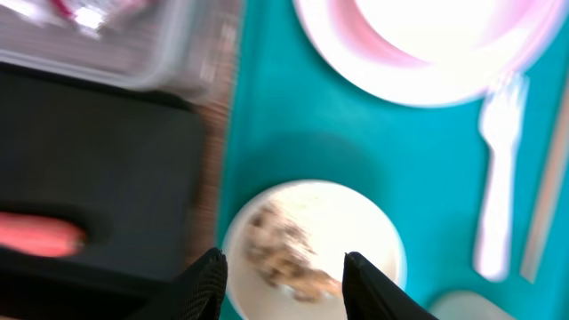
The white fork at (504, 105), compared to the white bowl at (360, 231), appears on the right side in the image.
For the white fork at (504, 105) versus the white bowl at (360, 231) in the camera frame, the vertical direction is up.
